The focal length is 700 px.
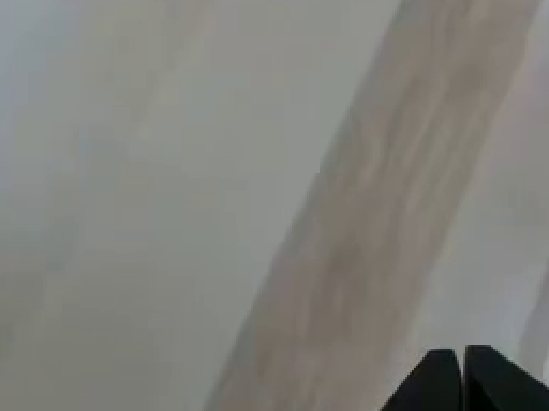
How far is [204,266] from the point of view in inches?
6.46

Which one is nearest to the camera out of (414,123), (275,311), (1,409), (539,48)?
(1,409)

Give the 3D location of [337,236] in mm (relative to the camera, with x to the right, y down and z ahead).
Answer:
(17, 8, 182)

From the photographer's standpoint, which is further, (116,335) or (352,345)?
(352,345)

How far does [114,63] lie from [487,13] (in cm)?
11.7

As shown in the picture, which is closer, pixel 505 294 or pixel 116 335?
pixel 116 335

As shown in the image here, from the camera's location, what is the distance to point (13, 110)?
0.15 m

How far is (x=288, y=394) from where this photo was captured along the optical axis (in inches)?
6.78

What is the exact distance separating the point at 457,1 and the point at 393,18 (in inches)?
1.05

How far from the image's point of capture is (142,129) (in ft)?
0.53

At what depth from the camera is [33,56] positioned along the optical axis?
151 millimetres

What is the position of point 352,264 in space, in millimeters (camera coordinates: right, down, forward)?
(21, 16, 184)

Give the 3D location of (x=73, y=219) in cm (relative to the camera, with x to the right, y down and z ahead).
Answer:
(-4.0, 0.3, 15.2)

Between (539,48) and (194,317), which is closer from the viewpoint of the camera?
(194,317)

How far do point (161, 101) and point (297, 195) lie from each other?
39 mm

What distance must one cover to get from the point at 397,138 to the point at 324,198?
3.0 centimetres

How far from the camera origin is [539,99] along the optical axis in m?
0.22

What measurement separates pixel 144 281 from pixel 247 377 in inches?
1.34

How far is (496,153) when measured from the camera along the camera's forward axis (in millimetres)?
211

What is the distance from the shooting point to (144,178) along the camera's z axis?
0.16 metres

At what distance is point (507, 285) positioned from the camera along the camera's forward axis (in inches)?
8.30

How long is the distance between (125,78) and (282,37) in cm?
4.1

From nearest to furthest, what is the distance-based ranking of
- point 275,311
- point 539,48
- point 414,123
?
point 275,311 → point 414,123 → point 539,48
